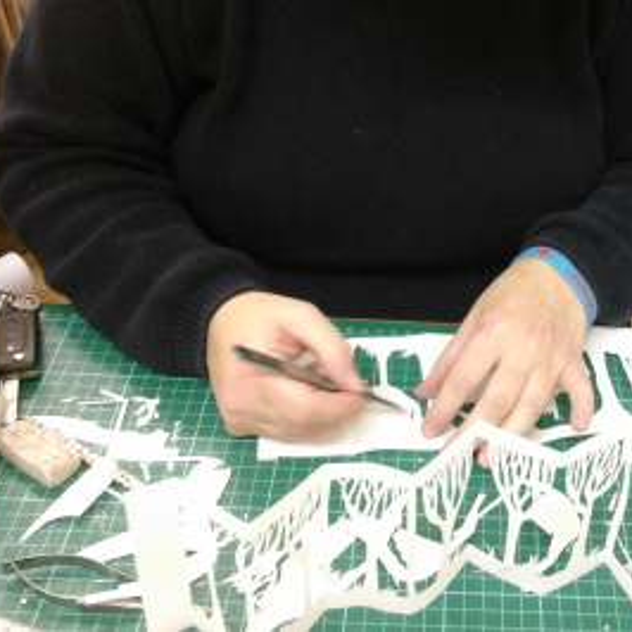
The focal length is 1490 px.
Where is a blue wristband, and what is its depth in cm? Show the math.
Location: (566, 276)
Edge pixels: (528, 248), (597, 310)
Span in pixels = sqrt((597 - 528)**2 + (310 - 248)**2) = 93 px
Physical span ~ 6.6 cm
Distance = focal length * physical span / span in pixels = 1490 * 6.6 / 93 = 105.7 cm
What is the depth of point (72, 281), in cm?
101.5
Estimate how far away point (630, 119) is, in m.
1.138
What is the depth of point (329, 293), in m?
1.130
